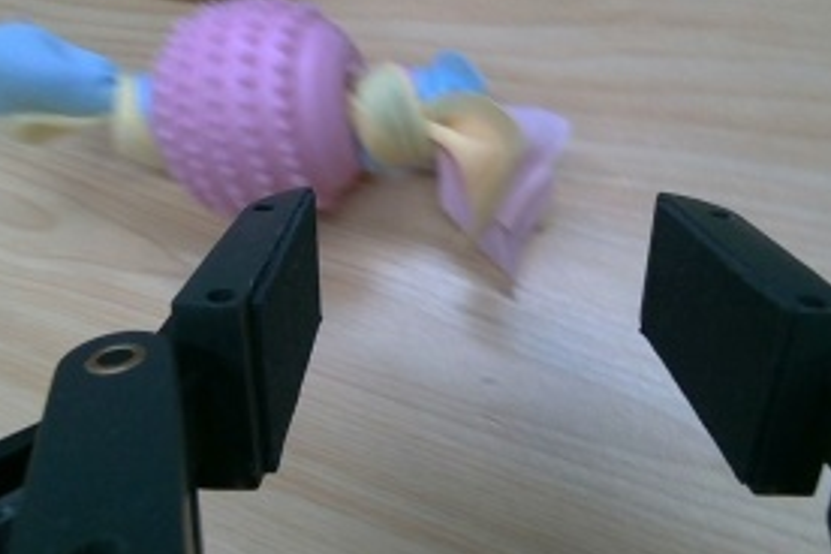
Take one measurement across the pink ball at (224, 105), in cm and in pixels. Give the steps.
Actual size ≈ 4.5 cm
Endpoints: (155, 105), (344, 105)
Size in pixels = 344 - 155 = 189 px
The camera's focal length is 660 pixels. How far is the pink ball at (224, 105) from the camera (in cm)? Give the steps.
Distance from the camera = focal length * actual size / size in pixels = 660 * 4.5 / 189 = 15.7 cm
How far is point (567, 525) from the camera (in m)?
0.141
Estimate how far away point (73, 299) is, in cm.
17.6
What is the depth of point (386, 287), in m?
0.174
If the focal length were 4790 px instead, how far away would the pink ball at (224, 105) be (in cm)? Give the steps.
Distance from the camera = focal length * actual size / size in pixels = 4790 * 4.5 / 189 = 114.0 cm
